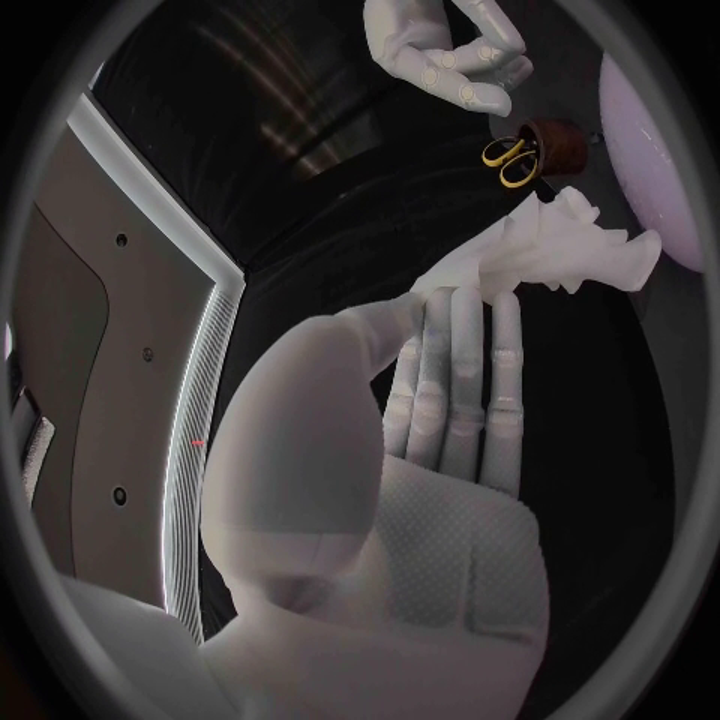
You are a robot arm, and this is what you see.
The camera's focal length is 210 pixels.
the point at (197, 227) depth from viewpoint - 931 mm.
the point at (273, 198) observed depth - 939 mm.
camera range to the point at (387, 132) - 719 mm.
